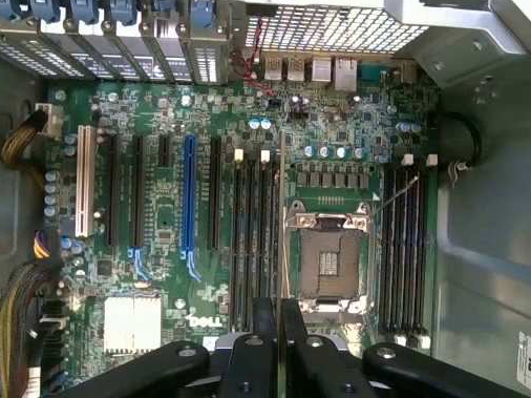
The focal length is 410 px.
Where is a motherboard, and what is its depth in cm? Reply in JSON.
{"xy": [196, 201], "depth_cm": 33.7}
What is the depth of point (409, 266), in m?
0.345
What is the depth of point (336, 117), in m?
0.335
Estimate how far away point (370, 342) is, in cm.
34.4
